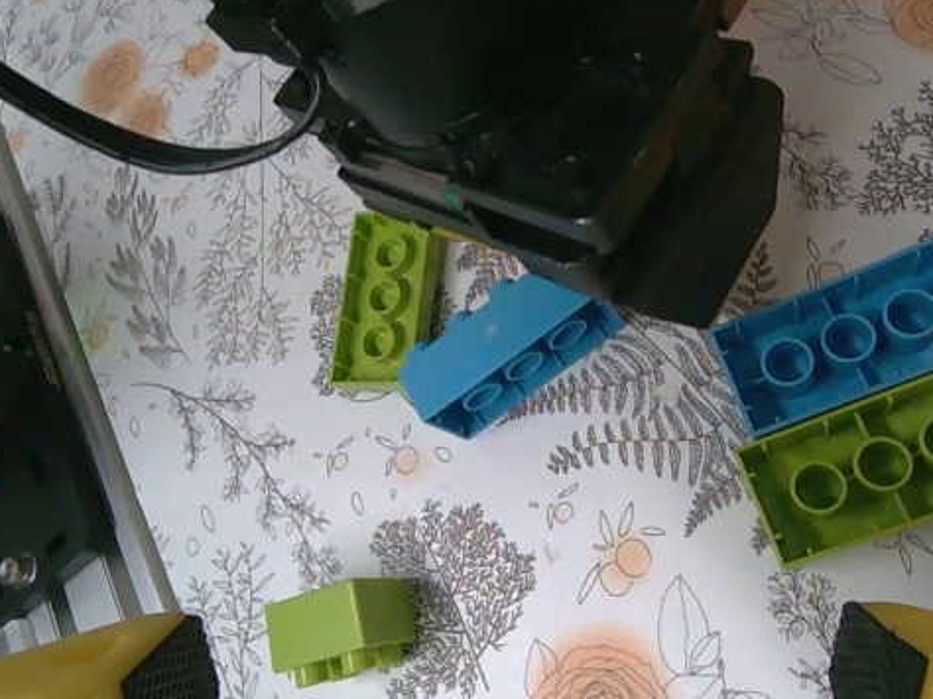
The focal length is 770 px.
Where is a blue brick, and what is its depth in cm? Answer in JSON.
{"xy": [908, 314], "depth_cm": 19.5}
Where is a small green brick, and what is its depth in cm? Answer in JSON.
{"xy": [353, 627], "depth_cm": 21.2}
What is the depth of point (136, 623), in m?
0.085
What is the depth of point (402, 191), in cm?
16.3
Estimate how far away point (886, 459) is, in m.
0.189
